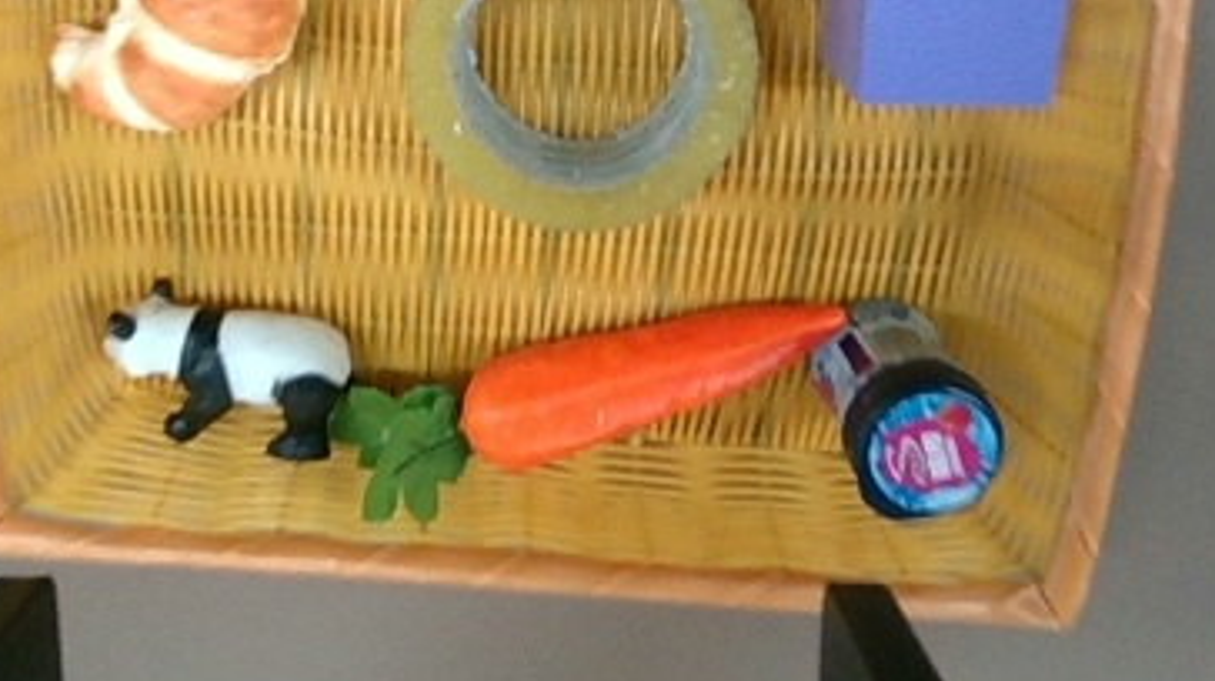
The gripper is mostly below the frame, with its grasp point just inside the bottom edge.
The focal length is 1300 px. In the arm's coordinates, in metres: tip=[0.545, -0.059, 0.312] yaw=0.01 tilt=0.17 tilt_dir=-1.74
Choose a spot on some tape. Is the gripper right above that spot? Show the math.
Tape: at (552, 181)
Going straight down, the gripper lands at: (512, 154)
Gap right in the picture ≈ 0.013 m
Gap up in the picture ≈ -0.009 m
Picture right, in the arm's axes = (cos(yaw), sin(yaw)) = (cos(0.01), sin(0.01)) = (1.000, 0.010)
Picture up, in the arm's axes = (-sin(yaw), cos(yaw)) = (-0.010, 1.000)
Move = gap right × picture right + gap up × picture up = 0.013 × (1.000, 0.010) + (-0.009) × (-0.010, 1.000) = (0.013, -0.009) m
Goal = tip + move = (0.545, -0.059) + (0.013, -0.009) = (0.558, -0.068) m
Distance to move = √(0.013² + (-0.009)²) = 0.016 m
Lined up (within 0.02 m)? 0.016 < 0.02, so yes
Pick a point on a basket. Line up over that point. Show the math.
Basket: at (1013, 221)
Going straight down, the gripper lands at: (512, 154)
Gap right in the picture ≈ 0.176 m
Gap up in the picture ≈ -0.035 m
Picture right, in the arm's axes = (cos(yaw), sin(yaw)) = (cos(0.01), sin(0.01)) = (1.000, 0.010)
Picture up, in the arm's axes = (-sin(yaw), cos(yaw)) = (-0.010, 1.000)
Move = gap right × picture right + gap up × picture up = 0.176 × (1.000, 0.010) + (-0.035) × (-0.010, 1.000) = (0.176, -0.033) m
Goal = tip + move = (0.545, -0.059) + (0.176, -0.033) = (0.721, -0.092) m
Distance to move = √(0.176² + (-0.033)²) = 0.179 m
Already lined up (within 0.02 m)? 0.179 ≥ 0.02, so no
